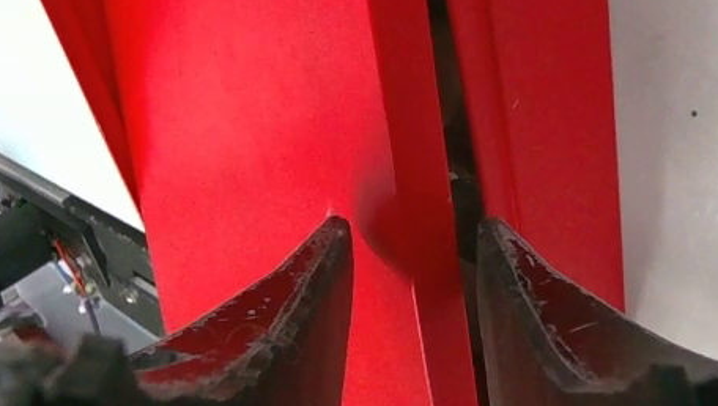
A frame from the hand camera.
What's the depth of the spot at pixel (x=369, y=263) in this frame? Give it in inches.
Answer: 6.0 in
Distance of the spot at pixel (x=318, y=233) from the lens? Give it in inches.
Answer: 5.2 in
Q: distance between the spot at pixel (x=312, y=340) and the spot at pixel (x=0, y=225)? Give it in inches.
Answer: 24.9 in
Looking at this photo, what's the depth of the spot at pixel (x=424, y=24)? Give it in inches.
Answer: 4.8 in
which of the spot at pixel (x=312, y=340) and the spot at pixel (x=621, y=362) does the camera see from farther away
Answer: the spot at pixel (x=312, y=340)
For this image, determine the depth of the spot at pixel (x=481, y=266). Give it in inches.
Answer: 4.9 in
